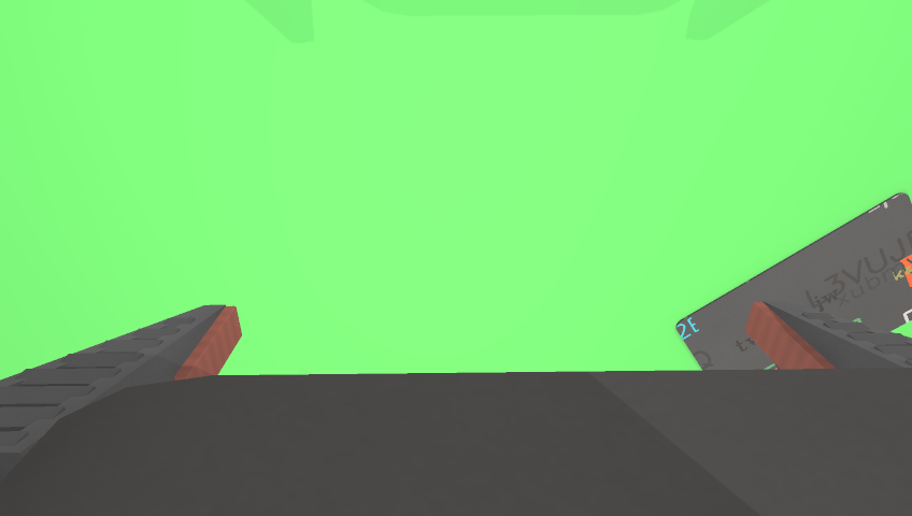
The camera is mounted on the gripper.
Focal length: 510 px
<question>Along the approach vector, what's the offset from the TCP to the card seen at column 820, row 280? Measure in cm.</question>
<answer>About 7.7 cm</answer>
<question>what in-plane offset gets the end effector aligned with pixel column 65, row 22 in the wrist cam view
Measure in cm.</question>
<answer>11.1 cm to the left, 4.8 cm up</answer>
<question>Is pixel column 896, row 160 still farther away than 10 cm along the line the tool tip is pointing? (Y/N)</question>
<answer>N</answer>
